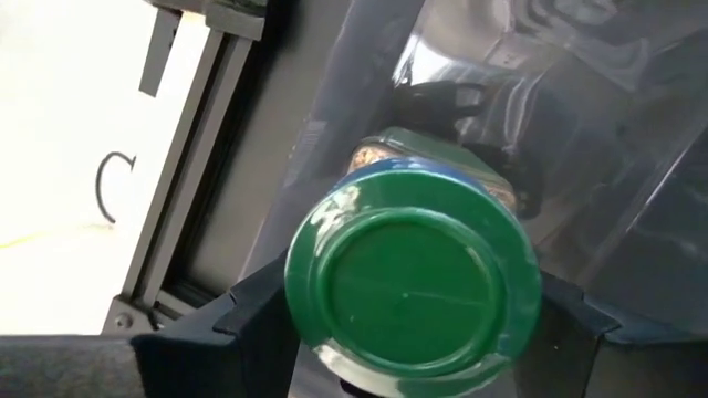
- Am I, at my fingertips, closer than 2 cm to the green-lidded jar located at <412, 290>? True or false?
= False
